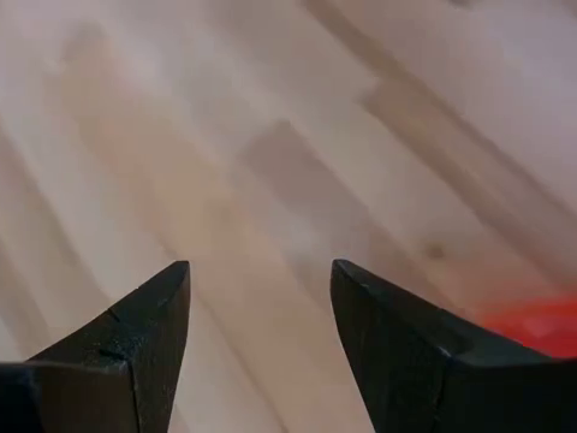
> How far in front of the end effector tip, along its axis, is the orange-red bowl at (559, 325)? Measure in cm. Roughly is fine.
3 centimeters
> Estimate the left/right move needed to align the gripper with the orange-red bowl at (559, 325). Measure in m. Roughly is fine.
0.12 meters right
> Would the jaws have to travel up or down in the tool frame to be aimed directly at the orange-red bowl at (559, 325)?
down
